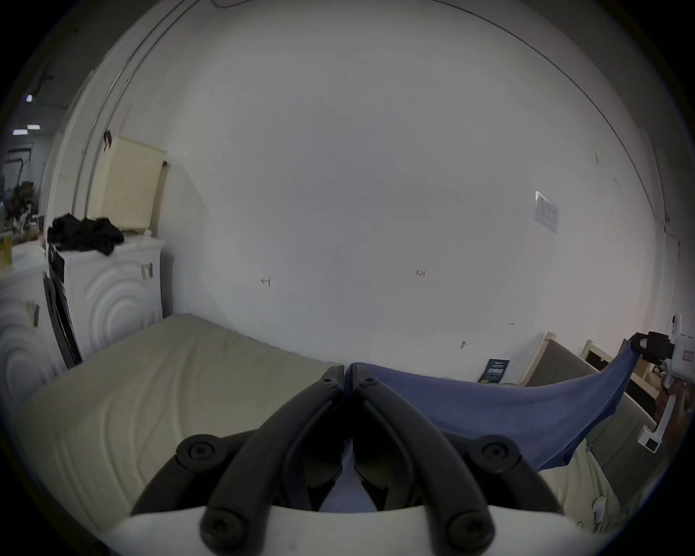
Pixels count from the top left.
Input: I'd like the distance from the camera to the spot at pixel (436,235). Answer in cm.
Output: 79.6
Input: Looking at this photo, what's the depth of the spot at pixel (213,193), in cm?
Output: 81.1
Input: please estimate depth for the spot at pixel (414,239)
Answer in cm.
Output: 80.5
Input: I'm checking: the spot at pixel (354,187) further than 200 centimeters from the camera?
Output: No.
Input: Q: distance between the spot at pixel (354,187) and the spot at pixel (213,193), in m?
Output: 0.687
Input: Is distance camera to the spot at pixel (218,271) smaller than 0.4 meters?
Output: No.
